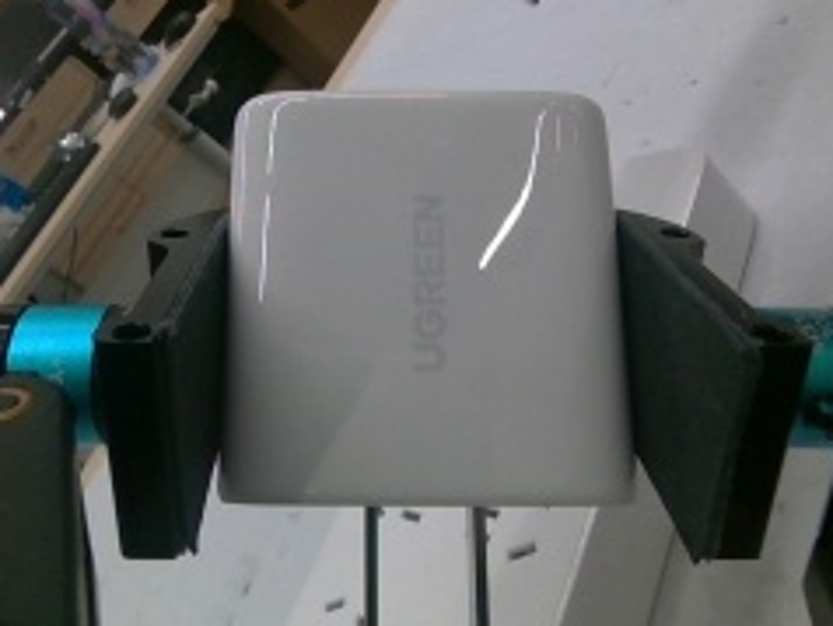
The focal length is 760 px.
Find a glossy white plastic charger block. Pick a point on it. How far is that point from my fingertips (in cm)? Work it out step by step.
Where the fingertips would meet: pixel (420, 304), depth ≈ 11.2 cm
Glossy white plastic charger block: pixel (428, 393), depth ≈ 7.3 cm
Forward = object depth − fingertip depth = 7.3 − 11.2 = -3.9 cm
Right of the fingertips ≈ -0.3 cm
Down from the fingertips ≈ 0.6 cm
Total distance = √(forward² + right² + down²) = √((-3.9)² + (-0.3)² + 0.6²) = 4.0 cm
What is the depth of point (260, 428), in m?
0.074
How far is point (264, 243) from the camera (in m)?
0.079
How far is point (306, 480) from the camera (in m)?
0.073
